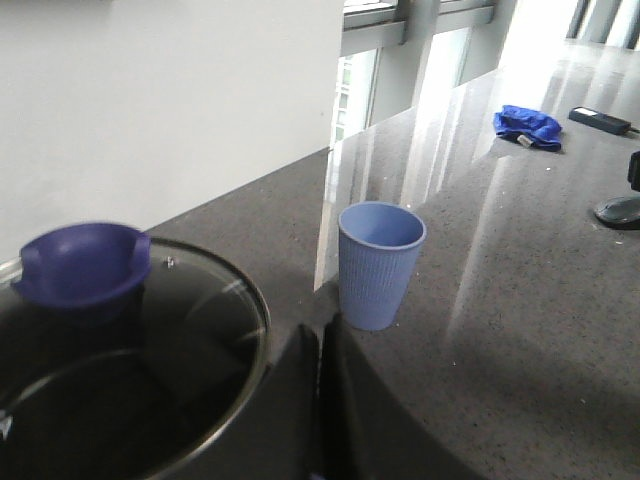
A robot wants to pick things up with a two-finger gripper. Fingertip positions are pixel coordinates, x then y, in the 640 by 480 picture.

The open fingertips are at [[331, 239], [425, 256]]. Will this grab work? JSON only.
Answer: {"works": true}

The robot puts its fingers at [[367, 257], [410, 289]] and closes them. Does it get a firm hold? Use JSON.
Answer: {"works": false, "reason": "slips"}

